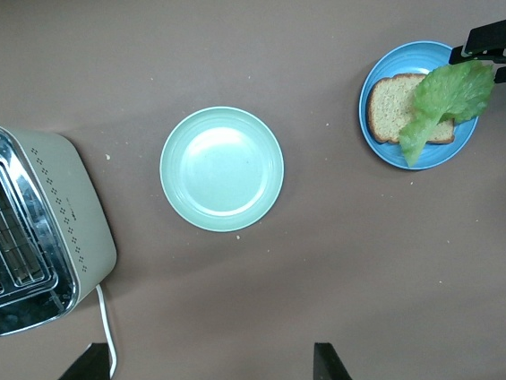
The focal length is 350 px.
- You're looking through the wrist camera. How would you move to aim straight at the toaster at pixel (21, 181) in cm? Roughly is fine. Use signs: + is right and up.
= (-23, 8)
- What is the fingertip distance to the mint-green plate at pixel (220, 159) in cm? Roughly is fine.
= 44
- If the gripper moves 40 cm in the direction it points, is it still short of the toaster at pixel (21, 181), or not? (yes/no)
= No
